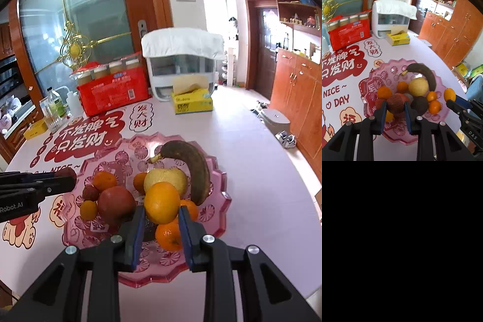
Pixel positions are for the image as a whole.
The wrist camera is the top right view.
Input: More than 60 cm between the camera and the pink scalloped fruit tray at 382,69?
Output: No
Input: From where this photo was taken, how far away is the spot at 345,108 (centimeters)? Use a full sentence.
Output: The range from the camera to the spot at 345,108 is 19.8 cm.
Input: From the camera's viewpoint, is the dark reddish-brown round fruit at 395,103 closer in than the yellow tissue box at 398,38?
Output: Yes
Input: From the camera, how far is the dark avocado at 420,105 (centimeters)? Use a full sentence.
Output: The dark avocado at 420,105 has a depth from the camera of 21.2 cm.
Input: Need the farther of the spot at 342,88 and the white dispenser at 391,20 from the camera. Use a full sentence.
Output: Depth comparison of the spot at 342,88 and the white dispenser at 391,20: the farther is the white dispenser at 391,20.
